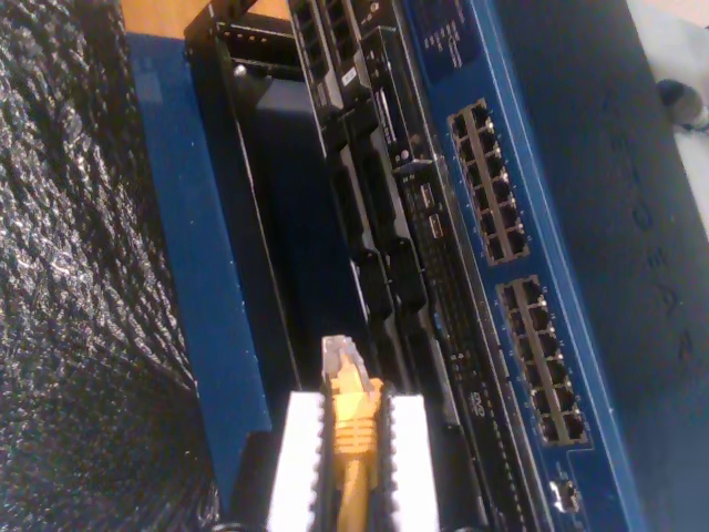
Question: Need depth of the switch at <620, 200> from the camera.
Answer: 415 mm

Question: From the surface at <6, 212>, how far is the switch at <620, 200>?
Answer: 361 mm

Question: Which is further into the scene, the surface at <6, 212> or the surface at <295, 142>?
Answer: the surface at <295, 142>

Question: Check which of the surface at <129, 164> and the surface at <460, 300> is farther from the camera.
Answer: the surface at <129, 164>

